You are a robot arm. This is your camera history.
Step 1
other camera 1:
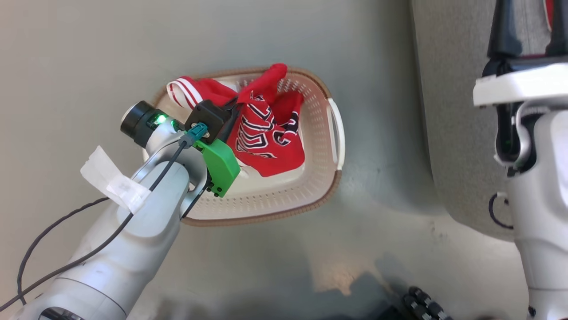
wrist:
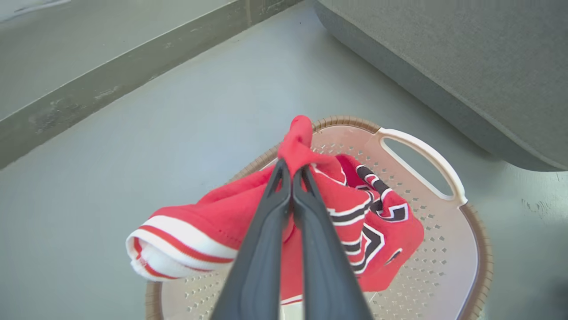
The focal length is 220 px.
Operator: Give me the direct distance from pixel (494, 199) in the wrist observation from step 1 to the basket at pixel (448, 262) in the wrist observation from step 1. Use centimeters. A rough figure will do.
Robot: 26
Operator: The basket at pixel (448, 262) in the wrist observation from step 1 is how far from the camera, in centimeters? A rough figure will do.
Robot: 22
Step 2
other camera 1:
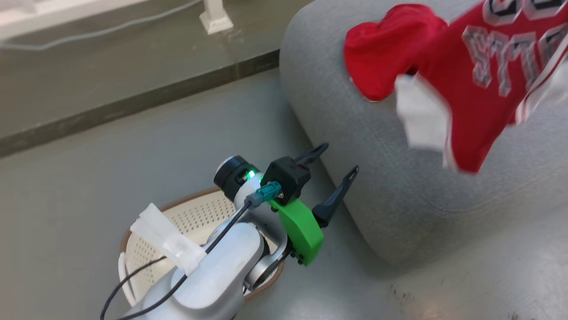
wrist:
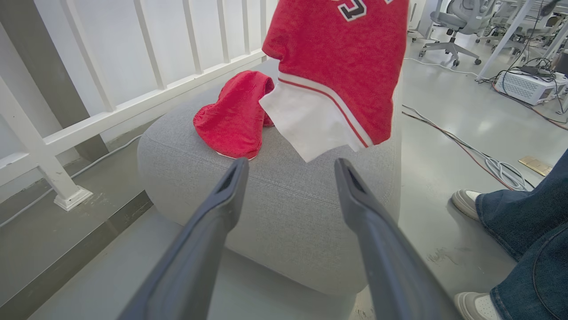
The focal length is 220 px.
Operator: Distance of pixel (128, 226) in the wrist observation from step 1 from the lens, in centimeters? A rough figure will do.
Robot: 32
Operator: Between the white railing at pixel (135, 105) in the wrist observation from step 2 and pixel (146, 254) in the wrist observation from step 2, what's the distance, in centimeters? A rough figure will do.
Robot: 45
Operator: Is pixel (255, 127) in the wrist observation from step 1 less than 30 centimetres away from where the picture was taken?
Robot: no
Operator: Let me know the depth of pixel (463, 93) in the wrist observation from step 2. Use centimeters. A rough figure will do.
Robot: 173
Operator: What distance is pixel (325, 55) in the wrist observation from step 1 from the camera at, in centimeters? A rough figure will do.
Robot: 51
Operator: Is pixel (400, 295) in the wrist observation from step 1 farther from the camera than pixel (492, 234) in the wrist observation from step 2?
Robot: no
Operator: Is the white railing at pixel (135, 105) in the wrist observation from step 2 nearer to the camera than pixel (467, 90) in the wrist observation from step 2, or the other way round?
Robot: white railing at pixel (135, 105) in the wrist observation from step 2
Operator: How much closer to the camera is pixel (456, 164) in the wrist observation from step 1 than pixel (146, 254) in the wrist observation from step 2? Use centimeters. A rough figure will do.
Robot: 15
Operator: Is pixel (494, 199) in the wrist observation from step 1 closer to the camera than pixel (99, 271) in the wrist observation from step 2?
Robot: yes
